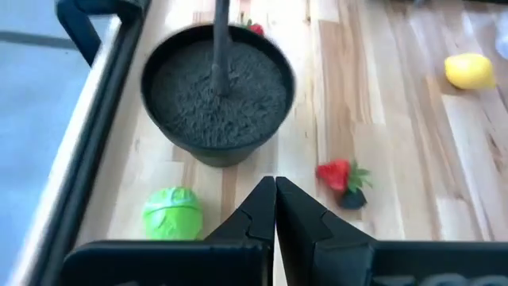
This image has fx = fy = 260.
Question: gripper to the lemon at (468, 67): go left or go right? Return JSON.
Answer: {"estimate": "right"}

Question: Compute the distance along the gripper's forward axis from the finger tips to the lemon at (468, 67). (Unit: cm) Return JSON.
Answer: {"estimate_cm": 23.7}

